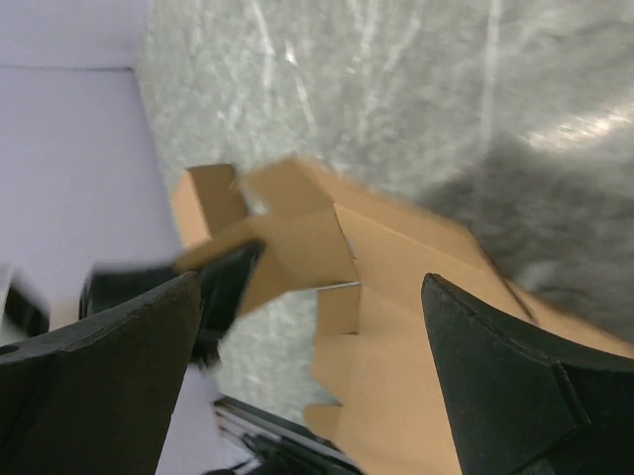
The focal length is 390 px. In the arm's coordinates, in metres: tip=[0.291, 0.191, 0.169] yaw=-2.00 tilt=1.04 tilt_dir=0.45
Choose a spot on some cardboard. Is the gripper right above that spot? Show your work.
Cardboard: at (329, 232)
Where the gripper would land: (520, 220)
Error right in the picture ≈ -0.099 m
Error up in the picture ≈ -0.017 m
Picture right, in the arm's axes = (cos(yaw), sin(yaw)) = (cos(-2.00), sin(-2.00)) = (-0.416, -0.909)
Picture up, in the arm's axes = (-sin(yaw), cos(yaw)) = (0.909, -0.416)
Move = error right * picture right + error up * picture up = -0.099 * (-0.416, -0.909) + (-0.017) * (0.909, -0.416) = (0.026, 0.097) m
Goal = tip + move = (0.291, 0.191) + (0.026, 0.097) = (0.317, 0.288) m
Length of the move = sqrt(0.026^2 + 0.097^2) = 0.100 m
Lined up (within 0.02 m)? 0.100 >= 0.02, so no
